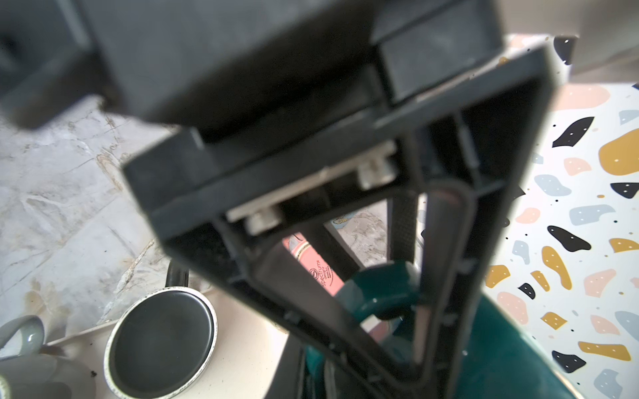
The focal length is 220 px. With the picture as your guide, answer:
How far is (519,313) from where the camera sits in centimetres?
42.2

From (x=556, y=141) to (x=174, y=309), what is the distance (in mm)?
559

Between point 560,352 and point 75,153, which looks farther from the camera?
point 560,352

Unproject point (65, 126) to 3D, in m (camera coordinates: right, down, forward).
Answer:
(-0.402, -0.107, 0.363)

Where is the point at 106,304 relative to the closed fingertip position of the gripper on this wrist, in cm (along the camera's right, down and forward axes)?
(-24.0, 6.6, 16.6)

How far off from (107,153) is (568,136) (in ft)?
2.373

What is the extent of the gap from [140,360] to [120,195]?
0.825ft

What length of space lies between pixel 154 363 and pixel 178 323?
0.029 meters

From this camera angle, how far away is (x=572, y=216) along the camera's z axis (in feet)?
1.150

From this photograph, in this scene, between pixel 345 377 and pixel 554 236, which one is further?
pixel 554 236

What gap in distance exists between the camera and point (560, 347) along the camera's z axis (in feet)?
1.252

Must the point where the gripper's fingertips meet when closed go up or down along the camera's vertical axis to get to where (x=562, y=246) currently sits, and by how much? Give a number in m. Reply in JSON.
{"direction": "down", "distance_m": 0.024}

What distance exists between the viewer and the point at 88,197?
1.041 ft

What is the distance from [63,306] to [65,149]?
23.0cm

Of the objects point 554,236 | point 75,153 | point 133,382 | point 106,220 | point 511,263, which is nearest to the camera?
point 133,382

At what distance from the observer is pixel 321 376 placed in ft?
0.219

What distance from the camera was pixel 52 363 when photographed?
0.181 meters

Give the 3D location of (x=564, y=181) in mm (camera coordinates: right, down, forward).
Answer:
(393, -23, 353)

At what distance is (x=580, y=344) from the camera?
1.192 feet

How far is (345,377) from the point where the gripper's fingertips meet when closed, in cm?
3.4

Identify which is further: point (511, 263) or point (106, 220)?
point (511, 263)

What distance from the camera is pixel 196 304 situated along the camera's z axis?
0.688 feet

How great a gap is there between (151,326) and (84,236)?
0.193 metres

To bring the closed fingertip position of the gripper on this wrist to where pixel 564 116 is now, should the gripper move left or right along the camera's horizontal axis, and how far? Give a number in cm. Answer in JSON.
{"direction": "right", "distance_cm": 38.3}

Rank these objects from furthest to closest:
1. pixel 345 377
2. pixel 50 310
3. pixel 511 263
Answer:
1. pixel 511 263
2. pixel 50 310
3. pixel 345 377

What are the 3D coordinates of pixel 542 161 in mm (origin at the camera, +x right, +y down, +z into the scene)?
(375, -56, 369)

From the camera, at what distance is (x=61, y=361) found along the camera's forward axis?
0.622ft
